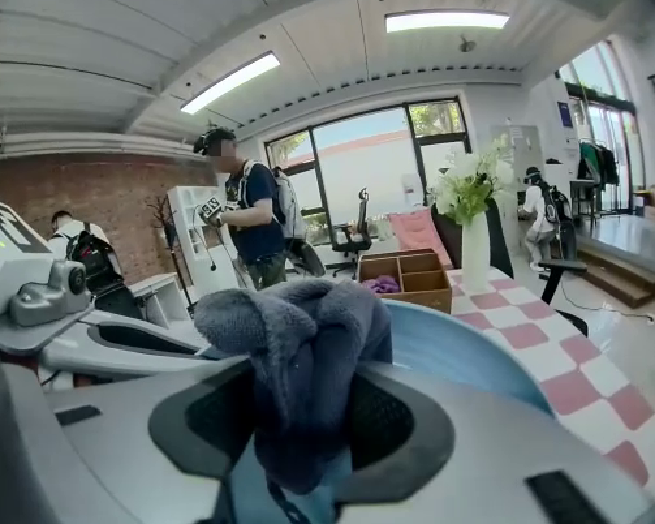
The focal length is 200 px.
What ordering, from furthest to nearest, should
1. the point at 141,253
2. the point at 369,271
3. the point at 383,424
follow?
1. the point at 141,253
2. the point at 369,271
3. the point at 383,424

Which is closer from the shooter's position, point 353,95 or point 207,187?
point 353,95

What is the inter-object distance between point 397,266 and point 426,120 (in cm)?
347.2

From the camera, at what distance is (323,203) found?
11.026ft

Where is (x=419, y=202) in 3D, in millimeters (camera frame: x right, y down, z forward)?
(1308, -826, 2618)

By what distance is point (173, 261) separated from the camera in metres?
2.23

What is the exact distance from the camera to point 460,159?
0.37 metres

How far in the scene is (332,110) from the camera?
2.71 metres

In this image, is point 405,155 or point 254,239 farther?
point 405,155

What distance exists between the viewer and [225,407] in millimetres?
65

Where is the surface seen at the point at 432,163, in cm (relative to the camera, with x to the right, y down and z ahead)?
(170.0, -154.6, 279.7)

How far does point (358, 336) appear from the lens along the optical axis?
0.272ft

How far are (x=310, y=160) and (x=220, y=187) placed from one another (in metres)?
1.85

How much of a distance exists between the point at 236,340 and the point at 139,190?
3245 mm

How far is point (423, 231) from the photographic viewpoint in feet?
6.72

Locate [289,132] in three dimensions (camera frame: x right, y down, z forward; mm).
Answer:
(-632, -2325, 3106)

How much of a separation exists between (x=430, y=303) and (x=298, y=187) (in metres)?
3.42

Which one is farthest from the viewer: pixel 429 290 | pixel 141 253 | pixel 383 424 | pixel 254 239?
pixel 141 253

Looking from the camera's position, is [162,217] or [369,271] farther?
[162,217]

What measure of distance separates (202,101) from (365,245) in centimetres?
267.0

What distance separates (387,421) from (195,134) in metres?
4.05

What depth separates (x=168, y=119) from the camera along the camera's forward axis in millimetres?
1861

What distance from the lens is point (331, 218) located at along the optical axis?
3404 mm
